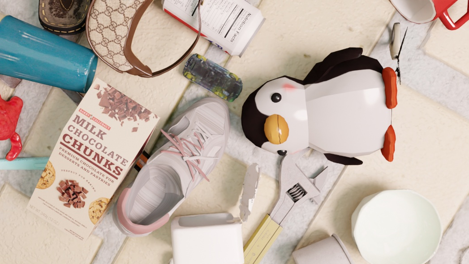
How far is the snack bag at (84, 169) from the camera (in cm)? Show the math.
Edges: (129, 97), (52, 224)
True span across the view ≈ 20.2 cm
Span in the image = √((129 - 52)² + (224 - 97)²) = 149 px
Focal length ≈ 410 px
Distance from the camera = focal length · true span / span in the image = 410 · 20.2 / 149 = 55.6 cm
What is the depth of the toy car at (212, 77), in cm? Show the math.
Edges: (186, 62), (240, 93)
True span across the view ≈ 9.0 cm
Span in the image = √((240 - 186)² + (93 - 62)²) = 62 px
Distance from the camera = focal length · true span / span in the image = 410 · 9.0 / 62 = 59.5 cm
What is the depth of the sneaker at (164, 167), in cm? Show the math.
Edges: (221, 100), (130, 235)
True span across the view ≈ 21.8 cm
Span in the image = √((221 - 130)² + (235 - 100)²) = 163 px
Distance from the camera = focal length · true span / span in the image = 410 · 21.8 / 163 = 54.8 cm
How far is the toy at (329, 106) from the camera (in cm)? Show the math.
Edges: (242, 106), (396, 106)
True span across the view ≈ 20.8 cm
Span in the image = 396 - 242 = 154 px
Distance from the camera = focal length · true span / span in the image = 410 · 20.8 / 154 = 55.4 cm
